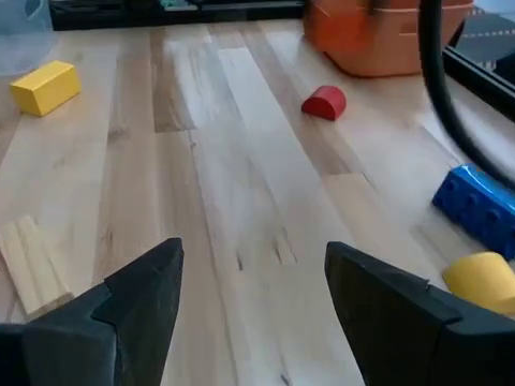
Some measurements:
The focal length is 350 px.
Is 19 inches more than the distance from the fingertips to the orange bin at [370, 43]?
yes
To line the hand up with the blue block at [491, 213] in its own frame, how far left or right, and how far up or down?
right: 6.5 inches / down: 1.4 inches
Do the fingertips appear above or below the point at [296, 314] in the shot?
above
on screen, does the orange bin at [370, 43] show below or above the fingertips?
above
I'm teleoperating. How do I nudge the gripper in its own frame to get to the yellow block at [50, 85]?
left: 7.2 inches / up: 1.5 inches / forward: 10.5 inches
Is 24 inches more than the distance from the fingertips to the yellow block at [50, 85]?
yes
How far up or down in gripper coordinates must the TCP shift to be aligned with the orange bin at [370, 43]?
up: 3.1 inches
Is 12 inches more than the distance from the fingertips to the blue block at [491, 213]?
yes
